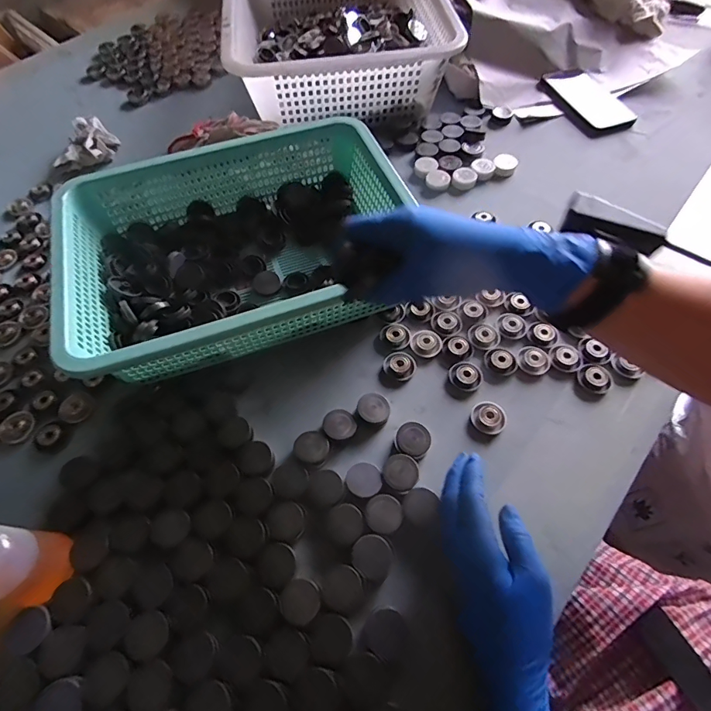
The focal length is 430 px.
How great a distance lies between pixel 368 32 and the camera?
693 mm

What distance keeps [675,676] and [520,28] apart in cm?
92.8

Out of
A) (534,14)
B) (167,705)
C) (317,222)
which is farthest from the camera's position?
(534,14)

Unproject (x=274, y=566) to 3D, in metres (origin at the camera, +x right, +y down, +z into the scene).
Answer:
(-0.067, 0.175, 0.360)

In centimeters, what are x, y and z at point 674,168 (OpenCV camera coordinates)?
(50.6, -29.7, 68.7)

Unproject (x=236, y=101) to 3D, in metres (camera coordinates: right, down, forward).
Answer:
(-0.214, -0.457, 0.779)

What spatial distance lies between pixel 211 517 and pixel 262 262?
290 millimetres

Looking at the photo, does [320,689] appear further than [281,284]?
No

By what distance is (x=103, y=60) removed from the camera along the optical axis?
2.812 ft

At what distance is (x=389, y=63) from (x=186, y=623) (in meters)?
0.694

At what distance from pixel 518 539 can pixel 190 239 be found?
1.560 feet

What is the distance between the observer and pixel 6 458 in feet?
1.388

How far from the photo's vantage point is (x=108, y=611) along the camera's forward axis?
0.348 meters

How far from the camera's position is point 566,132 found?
0.697 m

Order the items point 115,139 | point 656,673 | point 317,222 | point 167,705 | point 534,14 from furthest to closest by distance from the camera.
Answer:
1. point 534,14
2. point 115,139
3. point 317,222
4. point 656,673
5. point 167,705

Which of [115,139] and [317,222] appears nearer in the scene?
[317,222]

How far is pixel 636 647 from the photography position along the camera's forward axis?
1.326 ft

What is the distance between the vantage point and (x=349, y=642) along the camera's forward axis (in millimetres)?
330

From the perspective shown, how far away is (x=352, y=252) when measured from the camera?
31.7 centimetres

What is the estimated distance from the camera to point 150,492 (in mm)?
396

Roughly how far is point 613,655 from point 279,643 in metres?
0.324

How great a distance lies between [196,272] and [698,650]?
0.626 metres

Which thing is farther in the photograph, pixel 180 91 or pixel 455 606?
pixel 180 91
